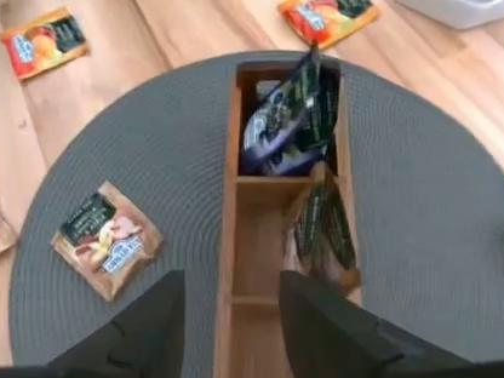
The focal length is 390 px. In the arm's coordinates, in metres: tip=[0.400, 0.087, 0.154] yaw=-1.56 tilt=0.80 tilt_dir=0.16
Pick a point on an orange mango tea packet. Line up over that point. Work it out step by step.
Orange mango tea packet: pixel (325, 19)
Where the gripper would land: (252, 349)
Offset right in the picture ≈ 0.081 m
Offset up in the picture ≈ 0.286 m
Picture right, in the arm's axes = (cos(yaw), sin(yaw)) = (cos(-1.56), sin(-1.56)) = (0.011, -1.000)
Picture up, in the arm's axes = (-sin(yaw), cos(yaw)) = (1.000, 0.011)
Move = offset right · picture right + offset up · picture up = 0.081 · (0.011, -1.000) + 0.286 · (1.000, 0.011) = (0.287, -0.078) m
New position = tip + move = (0.400, 0.087) + (0.287, -0.078) = (0.687, 0.009) m
Length of the move = √(0.287² + (-0.078)²) = 0.297 m
Already lined up (within 0.02 m)? 0.297 ≥ 0.02, so no
